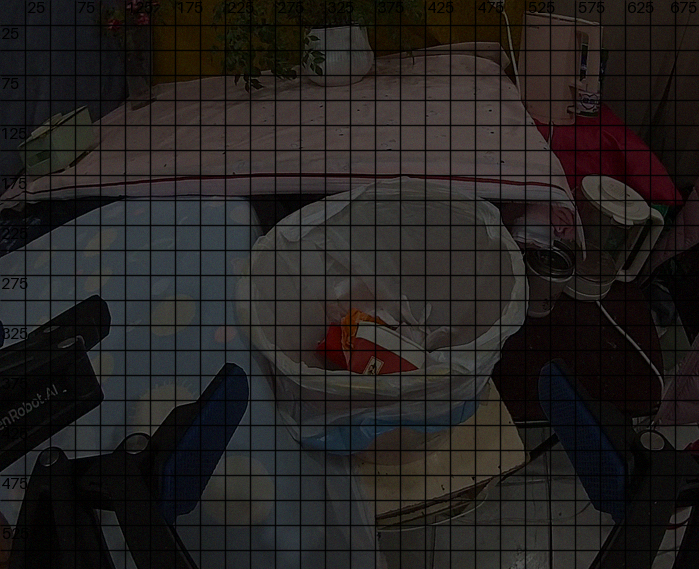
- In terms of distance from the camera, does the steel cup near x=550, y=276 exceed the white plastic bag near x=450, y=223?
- Yes
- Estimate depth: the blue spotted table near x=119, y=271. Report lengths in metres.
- Approx. 0.377m
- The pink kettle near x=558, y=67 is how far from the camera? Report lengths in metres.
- Approx. 0.535m
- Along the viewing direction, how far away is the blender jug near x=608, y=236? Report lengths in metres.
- Approx. 0.530m
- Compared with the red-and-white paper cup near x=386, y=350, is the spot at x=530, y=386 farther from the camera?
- Yes
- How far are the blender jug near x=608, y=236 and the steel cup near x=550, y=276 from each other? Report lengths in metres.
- Approx. 0.165m
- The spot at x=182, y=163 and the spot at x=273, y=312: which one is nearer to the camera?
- The spot at x=273, y=312
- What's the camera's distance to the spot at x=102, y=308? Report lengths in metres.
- Approx. 0.136m
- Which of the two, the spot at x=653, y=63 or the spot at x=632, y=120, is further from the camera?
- The spot at x=632, y=120
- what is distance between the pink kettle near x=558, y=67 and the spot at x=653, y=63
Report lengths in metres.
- Approx. 0.418m
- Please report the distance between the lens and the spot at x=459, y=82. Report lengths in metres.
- Approx. 0.663m
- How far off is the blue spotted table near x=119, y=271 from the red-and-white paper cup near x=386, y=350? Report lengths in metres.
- Approx. 0.330m
